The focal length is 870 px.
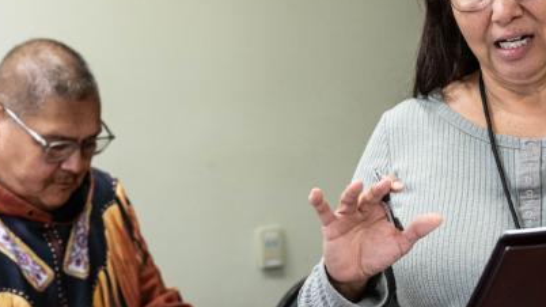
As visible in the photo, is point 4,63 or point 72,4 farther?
point 72,4

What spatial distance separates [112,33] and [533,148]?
51.6 inches

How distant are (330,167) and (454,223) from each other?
1268 mm

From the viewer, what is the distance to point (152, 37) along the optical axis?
2.34 m

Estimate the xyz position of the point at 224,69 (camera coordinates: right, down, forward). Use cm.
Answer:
(-13, -23, 242)

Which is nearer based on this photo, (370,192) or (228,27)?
(370,192)

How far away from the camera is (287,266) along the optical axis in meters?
2.55

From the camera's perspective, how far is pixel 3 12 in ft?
7.24

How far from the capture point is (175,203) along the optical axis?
240 centimetres

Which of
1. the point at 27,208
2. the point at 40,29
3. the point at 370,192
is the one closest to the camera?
the point at 370,192

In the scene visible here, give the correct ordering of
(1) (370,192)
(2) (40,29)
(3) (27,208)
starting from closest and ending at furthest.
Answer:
(1) (370,192) < (3) (27,208) < (2) (40,29)

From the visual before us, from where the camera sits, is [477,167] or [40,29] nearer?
[477,167]

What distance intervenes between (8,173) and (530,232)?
3.65 ft

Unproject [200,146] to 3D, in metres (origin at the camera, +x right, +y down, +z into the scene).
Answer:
(-0.20, -0.02, 2.41)

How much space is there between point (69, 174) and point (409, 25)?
4.14 feet

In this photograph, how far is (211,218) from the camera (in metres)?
2.44

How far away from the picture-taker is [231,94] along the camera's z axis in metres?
2.43

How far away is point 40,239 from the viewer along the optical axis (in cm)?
176

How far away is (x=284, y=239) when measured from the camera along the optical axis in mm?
2531

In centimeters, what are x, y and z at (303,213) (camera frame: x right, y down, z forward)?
(9, 18, 255)

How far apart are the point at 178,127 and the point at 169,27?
269 millimetres

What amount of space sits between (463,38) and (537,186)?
316mm

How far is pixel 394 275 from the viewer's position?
4.42 ft
